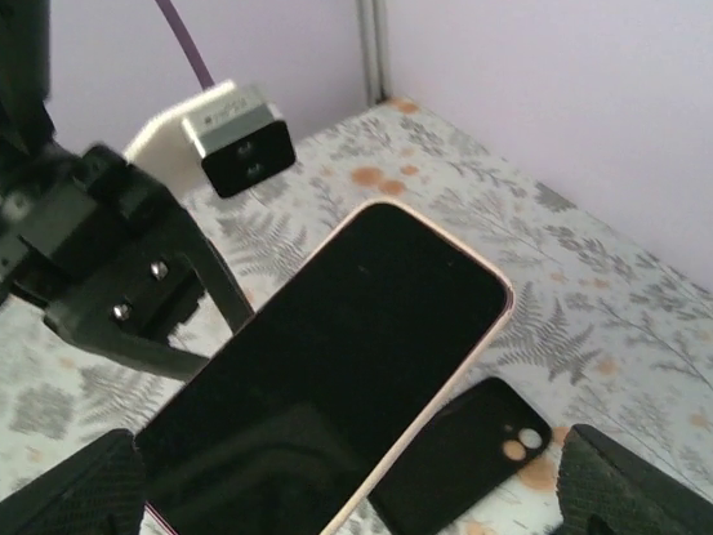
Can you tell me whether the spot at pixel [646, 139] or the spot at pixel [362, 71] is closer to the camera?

the spot at pixel [646, 139]

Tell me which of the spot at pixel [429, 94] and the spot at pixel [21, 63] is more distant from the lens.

the spot at pixel [429, 94]

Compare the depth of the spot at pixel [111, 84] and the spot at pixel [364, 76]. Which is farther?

the spot at pixel [364, 76]

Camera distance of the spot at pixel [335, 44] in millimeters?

roughly 774 millimetres

